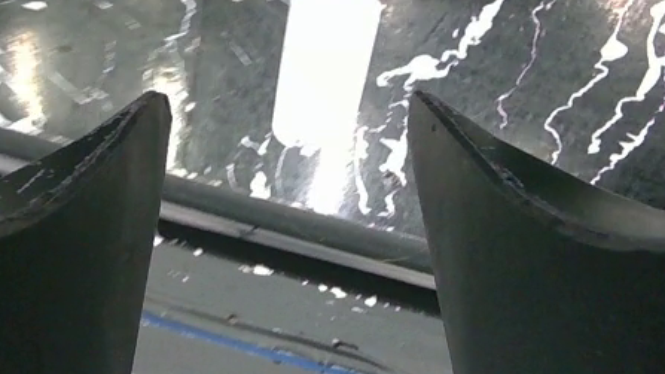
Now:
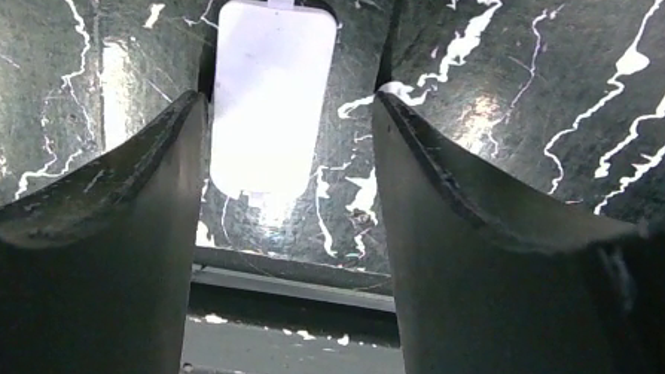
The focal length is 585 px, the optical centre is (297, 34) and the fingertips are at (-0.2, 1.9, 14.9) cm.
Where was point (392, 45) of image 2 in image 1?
[422, 24]
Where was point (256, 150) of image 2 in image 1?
[311, 106]
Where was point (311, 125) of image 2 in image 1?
[355, 90]
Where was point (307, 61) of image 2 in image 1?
[354, 35]
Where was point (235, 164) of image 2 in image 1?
[293, 119]
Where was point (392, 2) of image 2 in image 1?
out of view
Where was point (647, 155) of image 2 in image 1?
[632, 135]
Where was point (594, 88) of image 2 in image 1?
[584, 71]
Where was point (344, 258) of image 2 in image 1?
[376, 217]
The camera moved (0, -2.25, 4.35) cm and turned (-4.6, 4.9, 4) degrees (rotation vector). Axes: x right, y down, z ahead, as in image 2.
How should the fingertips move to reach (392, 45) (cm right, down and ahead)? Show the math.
Same point in image 1: (422, 24)
Lens distortion: small
Without the rotation = (422, 24) rotated by (4.6, -4.9, -4) degrees = (368, -30)
Disparity in y = -30 − 45 = -75 px
Pixels from centre = -30 − 34 = -64 px
Depth = (focal length × move down − pixels from centre × move ahead) ÷ disparity = (585 × (-2.25) − (-64) × 4.35) ÷ (-75) = (-1316.25 − (-278.4)) ÷ (-75) = -1037.85 ÷ (-75) = 13.8 cm
Right of the camera = (x − centre x) × depth ÷ focal length = (392 − 297) × 13.8 ÷ 585 = 2.2 cm
Down from the camera = (y − centre y) × depth ÷ focal length = (45 − 34) × 13.8 ÷ 585 = 0.3 cm
Offset = (right, down, depth) − fingertips = (2.2, 0.3, 13.8) − (-0.2, 1.9, 14.9) = (2.4, -1.6, -1.1) cm
Would the fingertips close on that exact spot? no
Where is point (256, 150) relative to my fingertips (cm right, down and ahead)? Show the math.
Same point in image 1: (311, 106)
Lens distortion: small
Without the rotation = (311, 106) rotated by (4.6, -4.9, -4) degrees = (264, 59)
Disparity in y = 59 − 150 = -91 px
Pixels from centre = 59 − 34 = 25 px
Depth = (focal length × move down − pixels from centre × move ahead) ÷ disparity = (585 × (-2.25) − 25 × 4.35) ÷ (-91) = (-1316.25 − 108.75) ÷ (-91) = -1425 ÷ (-91) = 15.7 cm
Right of the camera = (x − centre x) × depth ÷ focal length = (256 − 297) × 15.7 ÷ 585 = -1.1 cm
Down from the camera = (y − centre y) × depth ÷ focal length = (150 − 34) × 15.7 ÷ 585 = 3.1 cm
Offset = (right, down, depth) − fingertips = (-1.1, 3.1, 15.7) − (-0.2, 1.9, 14.9) = (-0.9, 1.2, 0.8) cm
Would the fingertips close on that exact spot? maybe
